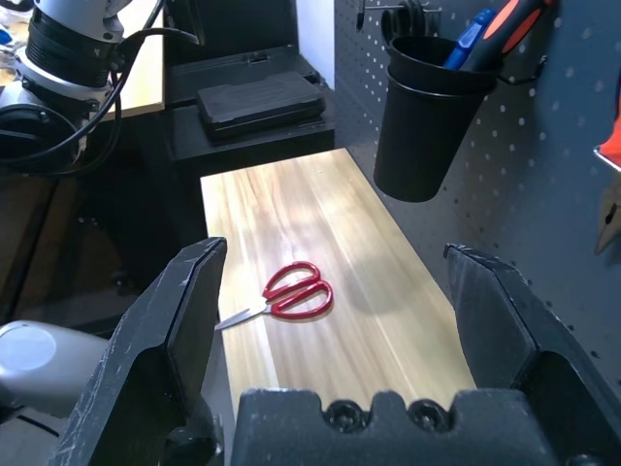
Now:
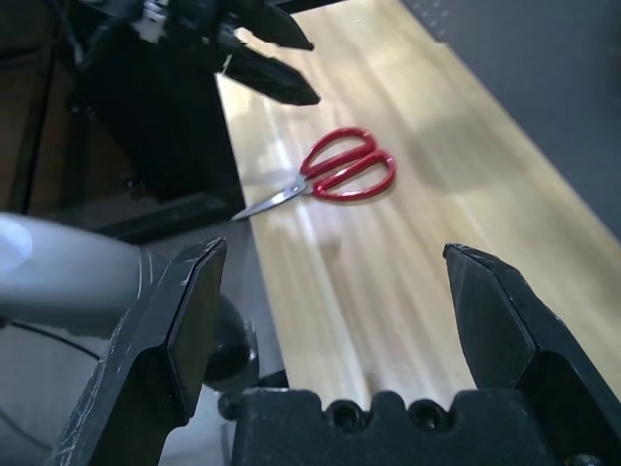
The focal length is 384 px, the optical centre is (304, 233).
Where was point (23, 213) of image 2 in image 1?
[13, 306]
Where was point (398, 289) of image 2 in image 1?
[328, 390]
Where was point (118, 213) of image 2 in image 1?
[104, 309]
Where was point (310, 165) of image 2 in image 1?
[271, 290]
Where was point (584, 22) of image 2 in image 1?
[446, 209]
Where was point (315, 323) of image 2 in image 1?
hidden
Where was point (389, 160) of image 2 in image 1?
[329, 288]
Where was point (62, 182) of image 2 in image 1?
[54, 277]
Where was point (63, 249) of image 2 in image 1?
[76, 351]
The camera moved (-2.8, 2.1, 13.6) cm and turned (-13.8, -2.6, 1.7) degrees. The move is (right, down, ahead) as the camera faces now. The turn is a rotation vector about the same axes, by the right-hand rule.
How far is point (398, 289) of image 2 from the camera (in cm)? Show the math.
Match in image 1: (328, 390)
Lens distortion: small
With the camera's turn undone = (328, 390) rotated by (13.8, 2.6, -1.7) degrees = (347, 289)
Parallax in x = 347 − 398 = -51 px
Pixels from centre = 347 − 304 = 43 px
Depth = (focal length × move right − pixels from centre × move ahead) ÷ parallax = (384 × (-2.8) − 43 × 13.6) ÷ (-51) = (-1075.2 − 584.8) ÷ (-51) = -1660 ÷ (-51) = 32.5 cm
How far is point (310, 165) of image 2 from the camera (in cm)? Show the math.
Match in image 1: (271, 290)
Lens distortion: small
With the camera's turn undone = (271, 290) rotated by (13.8, 2.6, -1.7) degrees = (289, 198)
Parallax in y = 198 − 165 = 33 px
Pixels from centre = 198 − 233 = -35 px
Depth = (focal length × move down − pixels from centre × move ahead) ÷ parallax = (384 × 2.1 − (-35) × 13.6) ÷ 33 = (806.4 − (-476)) ÷ 33 = 1282.4 ÷ 33 = 38.9 cm
